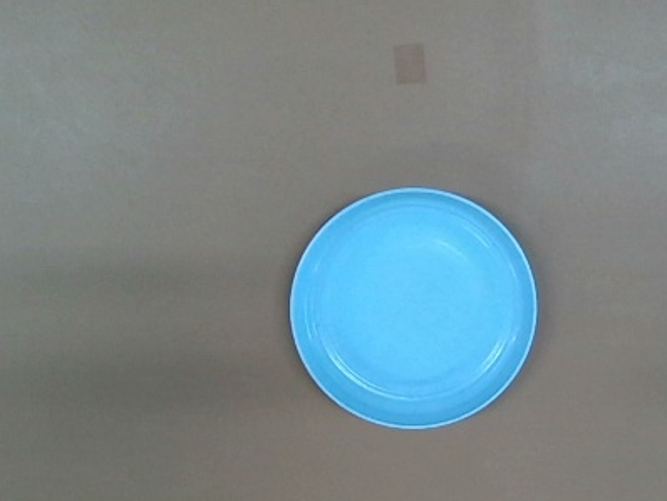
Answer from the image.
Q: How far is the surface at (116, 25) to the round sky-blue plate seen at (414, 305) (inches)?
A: About 12.8 in.
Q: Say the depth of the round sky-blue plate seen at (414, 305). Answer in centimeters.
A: It's about 53.6 cm away.
